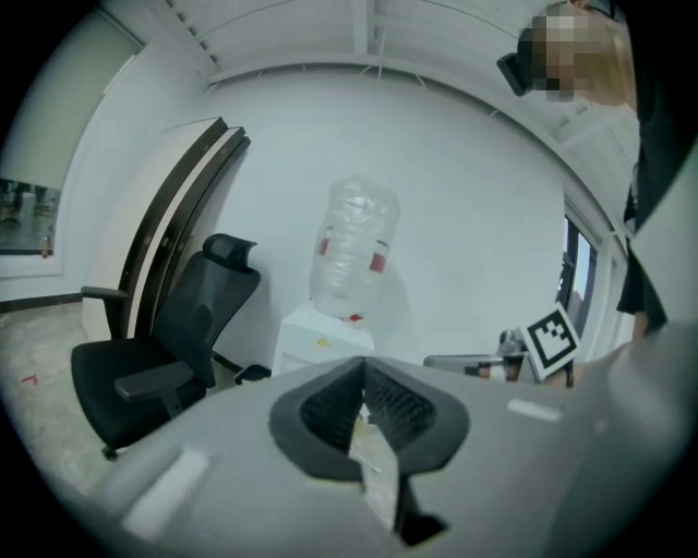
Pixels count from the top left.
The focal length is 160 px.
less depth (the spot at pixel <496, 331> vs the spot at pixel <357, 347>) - The spot at pixel <357, 347>.
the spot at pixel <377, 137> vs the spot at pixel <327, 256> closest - The spot at pixel <327, 256>.
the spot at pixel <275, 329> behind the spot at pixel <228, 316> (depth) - 35.1 centimetres.
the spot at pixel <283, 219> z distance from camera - 91.4 centimetres.
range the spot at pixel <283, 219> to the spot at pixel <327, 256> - 59.8 centimetres.
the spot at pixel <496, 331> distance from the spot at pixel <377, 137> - 151.2 centimetres.
